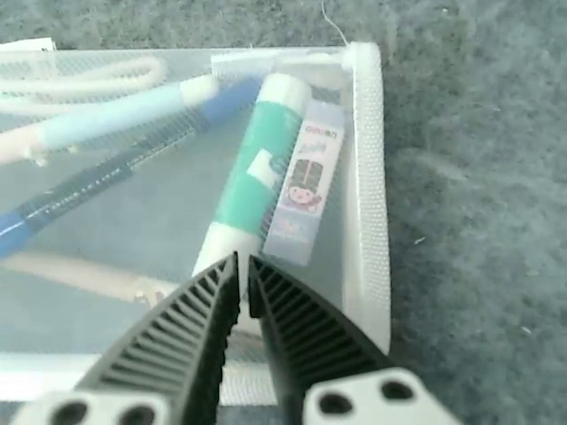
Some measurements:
Say whether the point at x=330, y=369 is located less than 11 cm from the camera that shot this.

yes

What distance is the point at x=516, y=158 from the camera at (cm)? Just the number.

15.8

What's the distance from my viewpoint to the point at x=197, y=127 (cm)? Just the number.

16.0

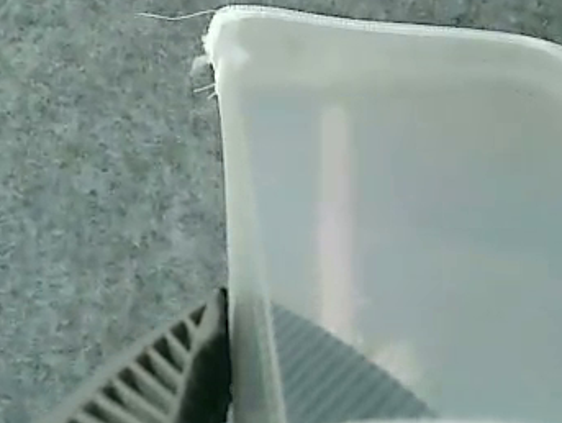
Say whether the point at x=166, y=412 is located less than 10 cm from the camera that shot this.

yes

What distance is the point at x=69, y=163 from the camera at (cm)? Just the number.

26.2

What's the distance from my viewpoint to the point at x=174, y=217 (cm)? Just the number.

25.8

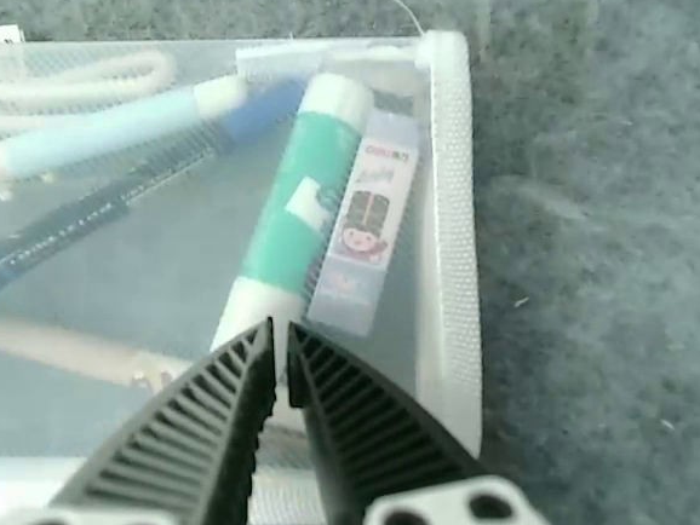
Say whether the point at x=426, y=21 is located less than 8.1 cm from the camera that shot this.

no

What distance is the point at x=609, y=174 from the camera at (cm)? Just the number.

16.2

What's the distance from my viewpoint to the point at x=15, y=329 (cm)? Just the number.

15.1

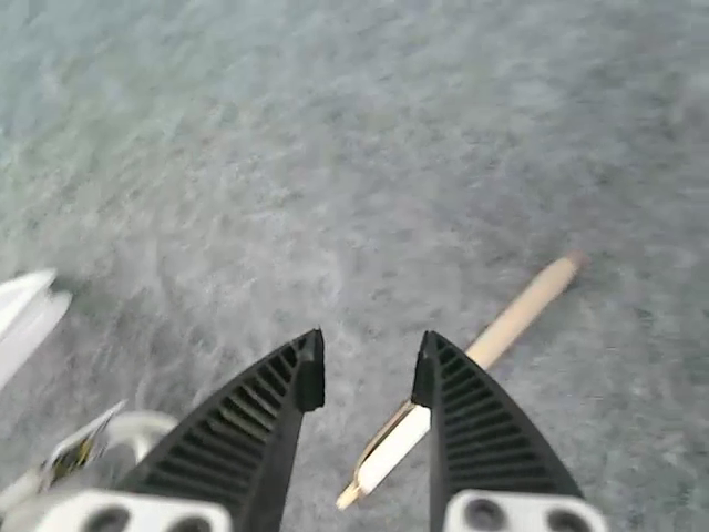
Say whether the point at x=177, y=337 is located less than 45 cm from the camera that shot this.

yes

What distance is the point at x=660, y=224 from the camera at (cm)? Just the number.

20.6

What's the distance from my viewpoint to the point at x=298, y=238 (cm)? Just the number.

24.3

